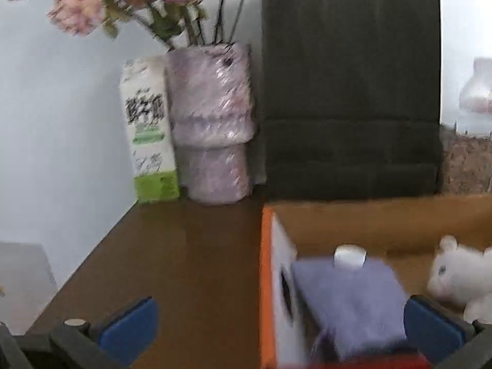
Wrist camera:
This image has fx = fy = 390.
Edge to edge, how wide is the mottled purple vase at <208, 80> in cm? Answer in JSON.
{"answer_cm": 12.3}
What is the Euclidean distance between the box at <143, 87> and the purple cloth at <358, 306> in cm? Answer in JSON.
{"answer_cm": 45.3}
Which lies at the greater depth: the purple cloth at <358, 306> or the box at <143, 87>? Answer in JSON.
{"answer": "box"}
